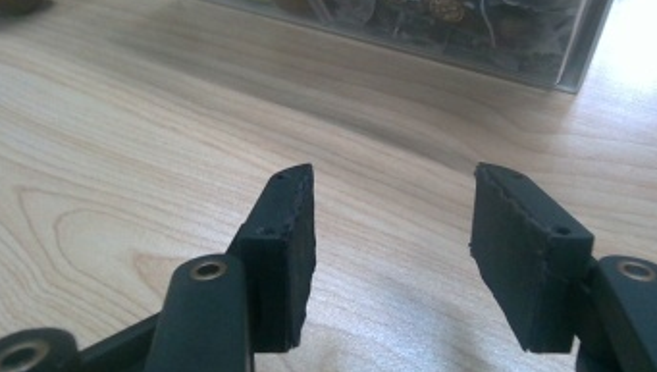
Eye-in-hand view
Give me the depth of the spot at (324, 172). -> 17.0 cm
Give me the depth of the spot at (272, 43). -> 24.1 cm
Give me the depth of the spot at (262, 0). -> 24.9 cm
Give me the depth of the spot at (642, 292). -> 5.8 cm
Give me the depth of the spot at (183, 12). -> 27.9 cm
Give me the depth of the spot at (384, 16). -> 20.1 cm
